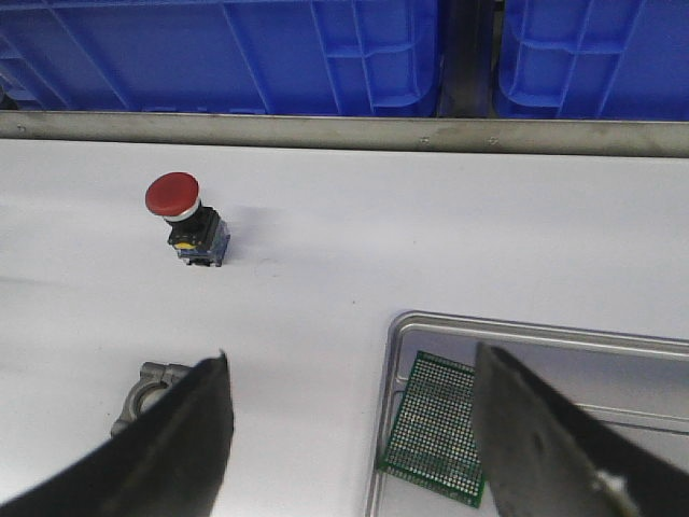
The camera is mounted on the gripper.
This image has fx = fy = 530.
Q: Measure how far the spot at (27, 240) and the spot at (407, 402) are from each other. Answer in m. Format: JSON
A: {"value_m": 0.359}
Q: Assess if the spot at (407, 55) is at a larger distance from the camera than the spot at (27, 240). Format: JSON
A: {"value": false}
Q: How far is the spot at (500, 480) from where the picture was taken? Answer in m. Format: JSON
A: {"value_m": 0.100}
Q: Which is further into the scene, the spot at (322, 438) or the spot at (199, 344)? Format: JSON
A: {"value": "spot at (199, 344)"}
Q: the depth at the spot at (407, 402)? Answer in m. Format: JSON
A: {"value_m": 0.336}
